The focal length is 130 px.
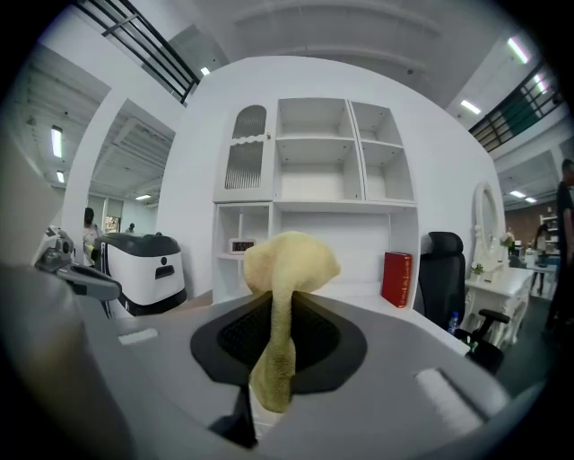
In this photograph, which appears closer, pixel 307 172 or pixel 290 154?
pixel 290 154

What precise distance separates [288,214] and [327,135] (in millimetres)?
613

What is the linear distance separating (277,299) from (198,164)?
54.09 inches

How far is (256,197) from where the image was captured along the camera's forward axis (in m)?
0.571

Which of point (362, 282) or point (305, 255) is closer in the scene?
point (305, 255)

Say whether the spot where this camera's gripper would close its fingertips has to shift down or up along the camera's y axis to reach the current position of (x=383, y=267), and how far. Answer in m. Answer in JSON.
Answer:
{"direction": "down", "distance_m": 0.198}

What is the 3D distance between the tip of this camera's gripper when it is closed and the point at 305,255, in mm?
37

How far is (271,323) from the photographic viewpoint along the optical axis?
0.096 m

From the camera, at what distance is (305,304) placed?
0.083 metres

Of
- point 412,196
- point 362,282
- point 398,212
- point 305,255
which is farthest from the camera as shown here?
point 362,282

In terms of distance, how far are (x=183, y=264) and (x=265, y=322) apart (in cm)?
128.0

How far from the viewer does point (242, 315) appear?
0.208 feet

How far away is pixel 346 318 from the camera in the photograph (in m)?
0.061

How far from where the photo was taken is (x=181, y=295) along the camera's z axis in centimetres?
79.1

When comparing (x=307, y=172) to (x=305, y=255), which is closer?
(x=305, y=255)

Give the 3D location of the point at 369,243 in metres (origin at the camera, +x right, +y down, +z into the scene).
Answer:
(0.507, 0.097, 0.754)

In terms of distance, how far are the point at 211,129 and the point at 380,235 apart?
1.680m

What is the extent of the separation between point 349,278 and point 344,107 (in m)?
1.017

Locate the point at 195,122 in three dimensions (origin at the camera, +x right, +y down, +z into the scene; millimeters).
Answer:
(-1014, -1162, 1115)

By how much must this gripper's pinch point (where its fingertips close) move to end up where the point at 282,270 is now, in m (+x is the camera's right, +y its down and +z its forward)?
(0.003, -0.017, 0.002)

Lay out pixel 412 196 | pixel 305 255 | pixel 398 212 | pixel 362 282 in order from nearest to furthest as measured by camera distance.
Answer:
1. pixel 305 255
2. pixel 412 196
3. pixel 398 212
4. pixel 362 282

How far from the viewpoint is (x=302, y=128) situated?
2.712 ft

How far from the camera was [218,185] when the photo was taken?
598mm

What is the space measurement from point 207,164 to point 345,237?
1.222 m

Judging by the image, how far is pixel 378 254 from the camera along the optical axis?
74.1 cm

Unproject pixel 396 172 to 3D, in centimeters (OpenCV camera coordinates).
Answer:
(61.3, -30.8, 60.6)

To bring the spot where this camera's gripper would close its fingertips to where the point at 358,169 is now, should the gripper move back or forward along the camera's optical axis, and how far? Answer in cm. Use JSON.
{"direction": "forward", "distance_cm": 44.5}
